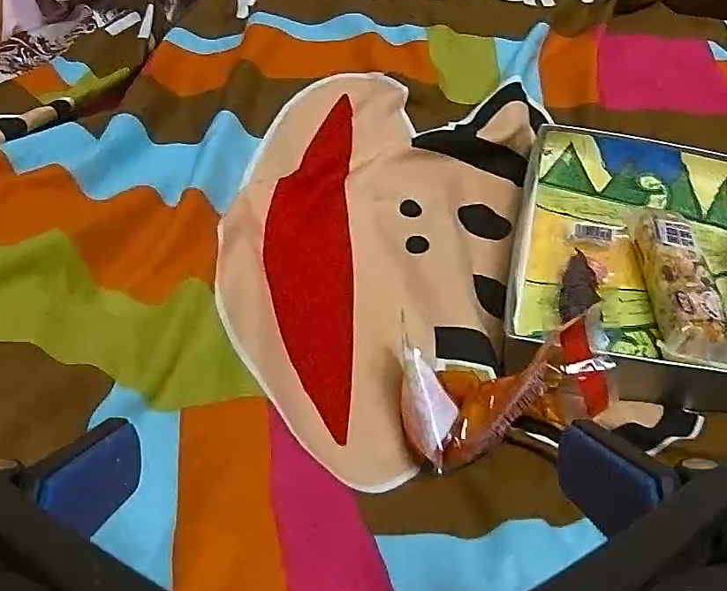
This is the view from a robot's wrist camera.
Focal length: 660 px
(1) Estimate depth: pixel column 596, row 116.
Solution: roughly 509 mm
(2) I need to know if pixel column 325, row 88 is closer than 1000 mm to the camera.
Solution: yes
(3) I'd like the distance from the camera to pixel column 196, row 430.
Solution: roughly 263 mm
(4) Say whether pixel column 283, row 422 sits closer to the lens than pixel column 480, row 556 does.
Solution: no
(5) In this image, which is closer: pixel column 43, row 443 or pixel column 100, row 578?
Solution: pixel column 100, row 578
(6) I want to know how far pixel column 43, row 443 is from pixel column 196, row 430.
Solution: roughly 67 mm
